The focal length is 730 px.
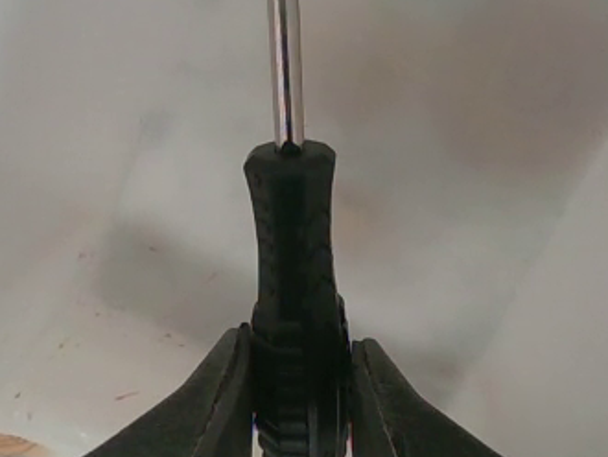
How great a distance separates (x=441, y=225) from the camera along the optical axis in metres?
0.17

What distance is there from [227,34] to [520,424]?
0.12m

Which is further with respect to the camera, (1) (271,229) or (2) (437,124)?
(2) (437,124)

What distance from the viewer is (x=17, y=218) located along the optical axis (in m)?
0.19

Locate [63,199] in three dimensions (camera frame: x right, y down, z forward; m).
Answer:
(-0.062, -0.007, 0.187)

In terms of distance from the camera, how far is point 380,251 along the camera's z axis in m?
0.18

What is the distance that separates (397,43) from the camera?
0.16 meters

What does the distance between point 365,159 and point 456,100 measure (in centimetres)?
2.4

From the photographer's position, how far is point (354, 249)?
0.585 feet

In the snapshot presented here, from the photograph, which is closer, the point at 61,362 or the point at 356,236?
the point at 356,236

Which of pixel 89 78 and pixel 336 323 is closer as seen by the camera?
pixel 336 323

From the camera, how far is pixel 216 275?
0.615ft

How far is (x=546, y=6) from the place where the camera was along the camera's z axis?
0.15 m

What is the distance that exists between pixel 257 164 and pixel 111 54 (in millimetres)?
66

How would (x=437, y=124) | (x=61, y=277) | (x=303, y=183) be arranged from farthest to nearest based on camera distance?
(x=61, y=277) → (x=437, y=124) → (x=303, y=183)

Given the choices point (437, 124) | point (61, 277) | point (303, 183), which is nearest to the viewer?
point (303, 183)

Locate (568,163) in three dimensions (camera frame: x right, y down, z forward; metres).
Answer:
(0.060, -0.015, 0.165)

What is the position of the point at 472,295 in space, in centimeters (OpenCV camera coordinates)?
(4.2, 1.7, 17.8)

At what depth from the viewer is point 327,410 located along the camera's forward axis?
0.14 metres

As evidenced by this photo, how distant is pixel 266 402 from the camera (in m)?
0.14

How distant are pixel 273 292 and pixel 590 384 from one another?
0.10m

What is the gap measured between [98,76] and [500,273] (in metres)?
0.11

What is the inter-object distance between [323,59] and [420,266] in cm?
5.5
